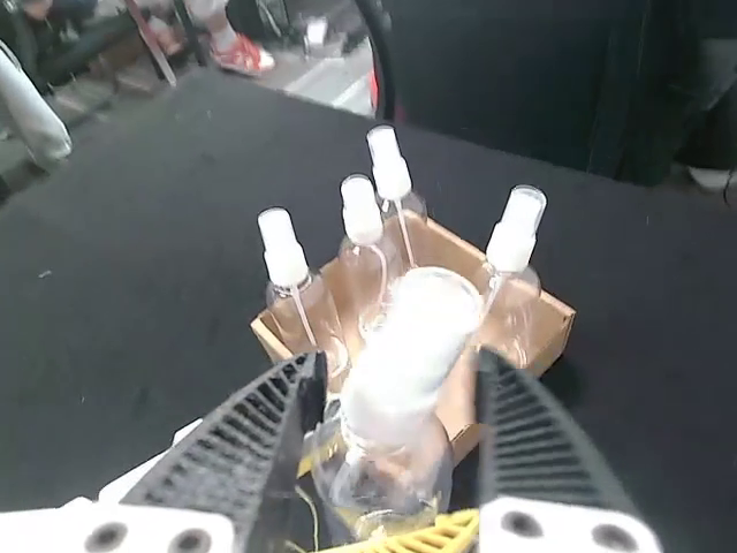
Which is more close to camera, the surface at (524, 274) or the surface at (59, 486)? The surface at (524, 274).
